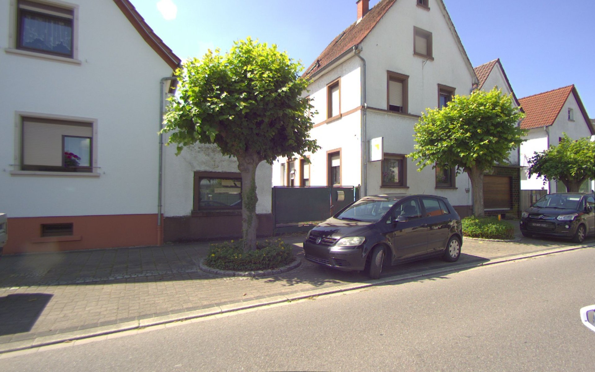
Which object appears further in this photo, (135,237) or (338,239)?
(135,237)

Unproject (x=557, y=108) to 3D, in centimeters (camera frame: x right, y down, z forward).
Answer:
(1815, -536, 2148)

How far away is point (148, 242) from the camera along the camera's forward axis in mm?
8823

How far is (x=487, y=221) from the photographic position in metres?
10.5

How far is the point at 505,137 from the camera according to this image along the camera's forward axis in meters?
10.6

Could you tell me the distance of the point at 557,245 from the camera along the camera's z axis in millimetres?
9141

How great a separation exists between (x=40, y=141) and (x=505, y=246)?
13.1 metres

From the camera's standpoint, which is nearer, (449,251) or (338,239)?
(338,239)

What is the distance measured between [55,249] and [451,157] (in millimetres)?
13200

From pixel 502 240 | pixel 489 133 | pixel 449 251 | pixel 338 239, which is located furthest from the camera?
pixel 489 133

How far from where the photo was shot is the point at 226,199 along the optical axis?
405 inches

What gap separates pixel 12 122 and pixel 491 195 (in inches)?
831

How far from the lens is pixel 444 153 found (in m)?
10.9

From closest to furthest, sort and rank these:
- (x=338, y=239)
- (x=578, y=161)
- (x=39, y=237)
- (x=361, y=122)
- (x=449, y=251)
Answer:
(x=338, y=239)
(x=449, y=251)
(x=39, y=237)
(x=361, y=122)
(x=578, y=161)

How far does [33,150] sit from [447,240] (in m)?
10.5

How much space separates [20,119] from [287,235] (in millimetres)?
7836

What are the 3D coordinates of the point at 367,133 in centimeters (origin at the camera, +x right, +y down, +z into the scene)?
(287, -224, 1295)

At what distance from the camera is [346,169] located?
1338 cm

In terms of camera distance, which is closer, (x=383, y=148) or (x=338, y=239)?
(x=338, y=239)

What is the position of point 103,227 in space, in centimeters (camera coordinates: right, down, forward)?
(-536, 102, 831)

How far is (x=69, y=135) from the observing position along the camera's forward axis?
8.38 meters

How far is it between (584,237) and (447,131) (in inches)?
237

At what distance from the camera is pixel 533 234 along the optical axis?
442 inches
